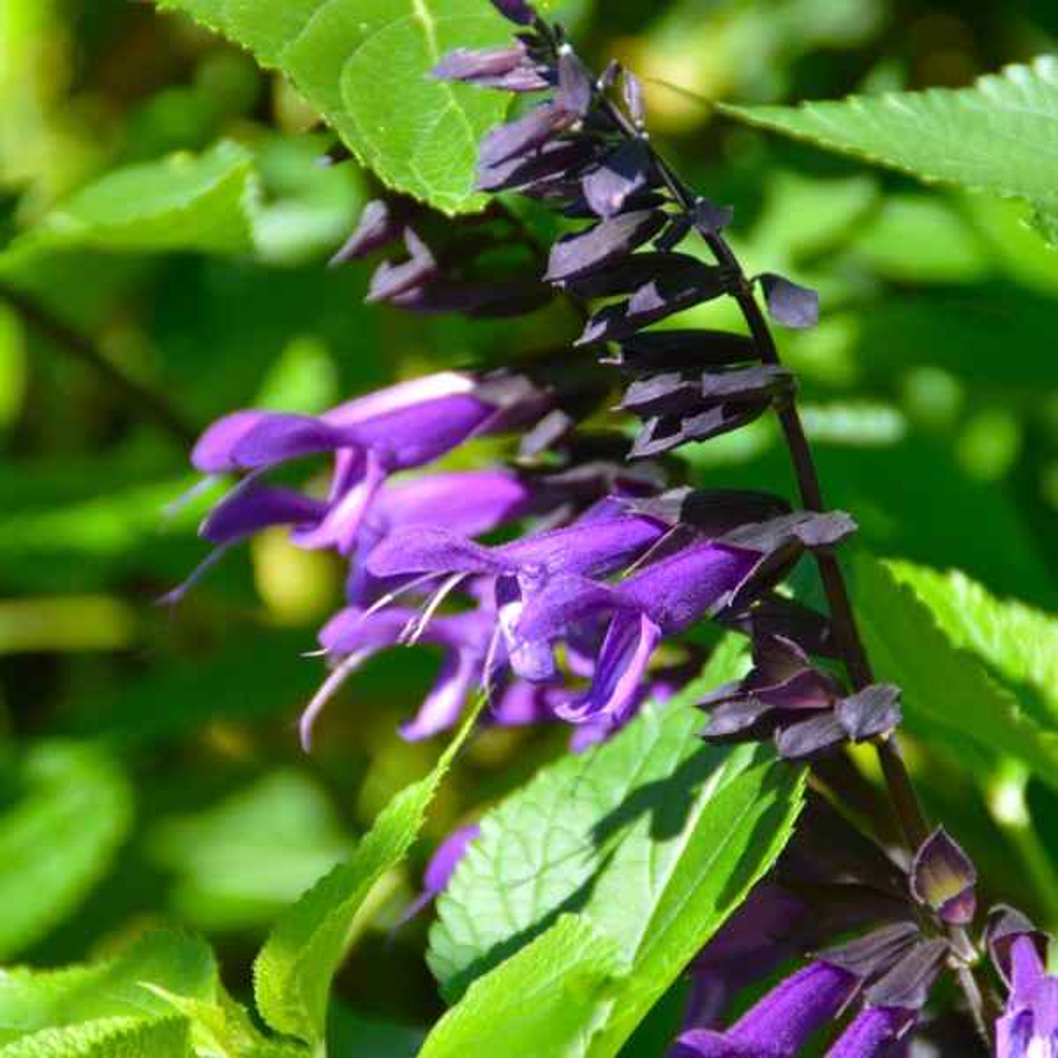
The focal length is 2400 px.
Of the purple salvia flower at pixel (351, 443) and point (692, 551), nearest the camera position is point (692, 551).
The straight-line distance between point (551, 859) and the sunlit leaf at pixel (623, 854) is 0.8 cm.
Between the dark flower bud at pixel (658, 304) and the purple flower petal at pixel (260, 514), the one more in the foreground is the dark flower bud.
The distance from the camera to the sunlit leaf at pixel (623, 854) is 24.1 cm.
The camera depth at the small purple bloom at pixel (776, 1018) is 22.2 cm.
